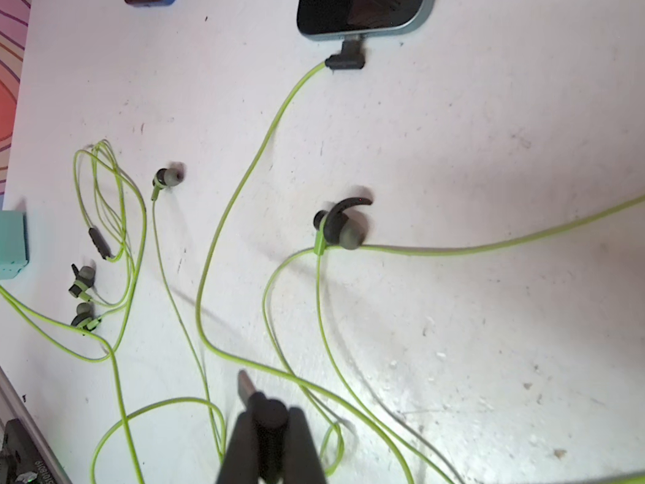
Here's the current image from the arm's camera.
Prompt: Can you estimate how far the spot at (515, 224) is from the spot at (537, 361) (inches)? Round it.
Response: 2

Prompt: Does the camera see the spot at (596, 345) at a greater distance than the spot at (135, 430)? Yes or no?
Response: no

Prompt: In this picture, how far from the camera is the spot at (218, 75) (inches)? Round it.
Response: 10

